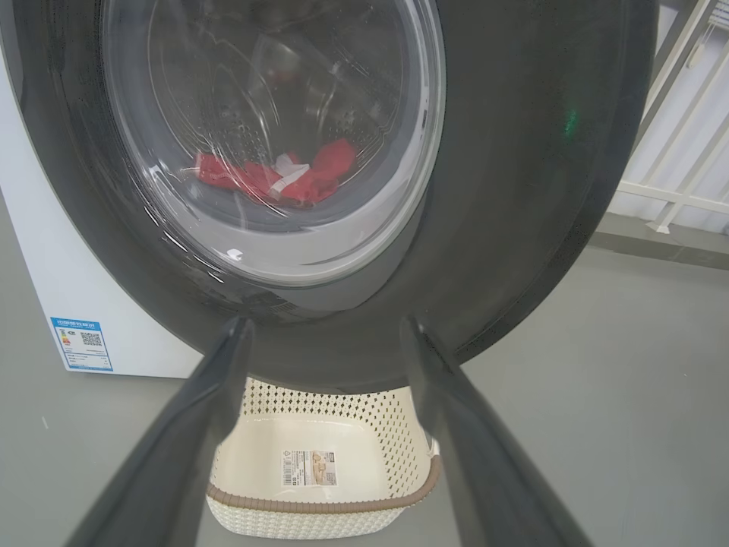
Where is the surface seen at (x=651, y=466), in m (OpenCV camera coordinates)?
(0.509, 0.342, 0.695)

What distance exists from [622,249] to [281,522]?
151.9 centimetres

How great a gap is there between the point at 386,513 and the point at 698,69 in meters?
1.63

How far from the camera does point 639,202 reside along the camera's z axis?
1.53 meters

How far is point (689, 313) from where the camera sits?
1.18m

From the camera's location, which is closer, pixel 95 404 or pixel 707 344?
pixel 95 404

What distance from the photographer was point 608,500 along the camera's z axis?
0.62 metres

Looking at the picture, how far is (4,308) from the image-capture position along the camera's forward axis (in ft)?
2.02

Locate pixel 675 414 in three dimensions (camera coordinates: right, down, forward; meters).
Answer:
(0.646, 0.294, 0.819)

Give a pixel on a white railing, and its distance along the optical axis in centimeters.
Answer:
[714,137], 136.3 centimeters

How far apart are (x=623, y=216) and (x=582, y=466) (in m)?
1.25

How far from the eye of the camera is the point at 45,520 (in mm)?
406

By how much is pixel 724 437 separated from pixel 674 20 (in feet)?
3.97

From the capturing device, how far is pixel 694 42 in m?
1.19

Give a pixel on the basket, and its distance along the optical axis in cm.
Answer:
(311, 510), 36.9 cm

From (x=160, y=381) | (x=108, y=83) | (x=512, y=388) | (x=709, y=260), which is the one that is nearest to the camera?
(x=108, y=83)

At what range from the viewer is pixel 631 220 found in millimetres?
1540

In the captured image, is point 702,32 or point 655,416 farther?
point 702,32

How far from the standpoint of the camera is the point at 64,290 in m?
0.46
